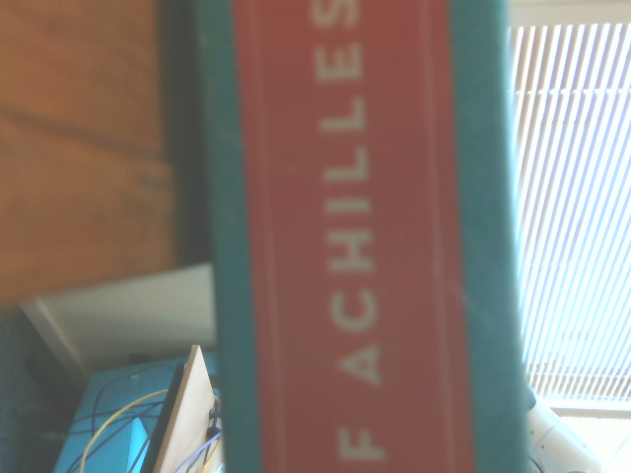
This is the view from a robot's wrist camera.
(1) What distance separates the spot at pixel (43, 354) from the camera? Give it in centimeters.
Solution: 228.5 cm
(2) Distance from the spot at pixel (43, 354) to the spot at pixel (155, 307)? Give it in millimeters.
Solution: 516 mm
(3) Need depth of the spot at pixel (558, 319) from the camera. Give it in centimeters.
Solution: 205.4 cm
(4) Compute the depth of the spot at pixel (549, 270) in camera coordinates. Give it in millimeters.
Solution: 1873 mm
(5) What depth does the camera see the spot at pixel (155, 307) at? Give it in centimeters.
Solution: 214.1 cm
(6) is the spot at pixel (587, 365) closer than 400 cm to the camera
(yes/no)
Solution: yes
